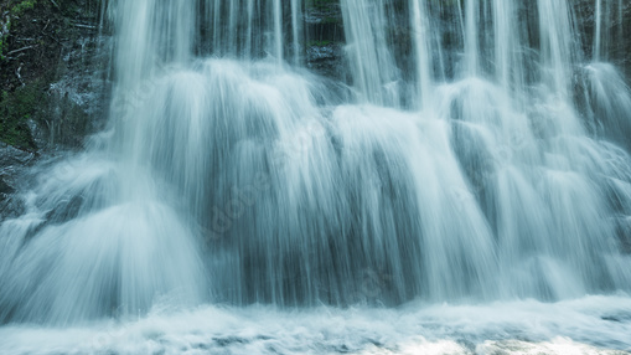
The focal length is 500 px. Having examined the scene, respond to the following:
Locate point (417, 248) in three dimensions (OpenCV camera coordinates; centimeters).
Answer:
(98, 65, 475)

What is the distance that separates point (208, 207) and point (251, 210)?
42 centimetres

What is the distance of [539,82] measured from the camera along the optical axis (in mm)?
6278

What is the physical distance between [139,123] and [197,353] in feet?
9.82

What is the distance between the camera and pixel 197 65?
6187mm

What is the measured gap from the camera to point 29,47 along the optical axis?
5.87m

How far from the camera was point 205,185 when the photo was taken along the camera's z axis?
5184mm

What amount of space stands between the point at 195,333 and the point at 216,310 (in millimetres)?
444

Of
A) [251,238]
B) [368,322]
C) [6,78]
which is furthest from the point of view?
[6,78]

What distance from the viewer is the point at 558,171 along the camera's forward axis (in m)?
5.30

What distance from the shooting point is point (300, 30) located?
6476 mm

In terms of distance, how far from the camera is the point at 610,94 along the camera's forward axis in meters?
6.07

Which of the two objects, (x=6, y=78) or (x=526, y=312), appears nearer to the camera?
(x=526, y=312)

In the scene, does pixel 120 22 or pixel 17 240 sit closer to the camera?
pixel 17 240

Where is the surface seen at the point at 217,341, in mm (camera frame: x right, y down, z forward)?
(-639, 1103, 3781)

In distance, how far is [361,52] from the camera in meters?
6.38

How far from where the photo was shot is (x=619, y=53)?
618 centimetres

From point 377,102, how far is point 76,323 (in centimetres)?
383

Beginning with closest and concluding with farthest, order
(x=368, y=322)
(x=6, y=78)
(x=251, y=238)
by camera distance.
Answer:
1. (x=368, y=322)
2. (x=251, y=238)
3. (x=6, y=78)

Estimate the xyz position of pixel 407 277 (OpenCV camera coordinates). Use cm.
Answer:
(86, 88, 462)

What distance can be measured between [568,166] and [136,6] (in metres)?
5.46

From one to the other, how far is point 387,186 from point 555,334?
2.02 m
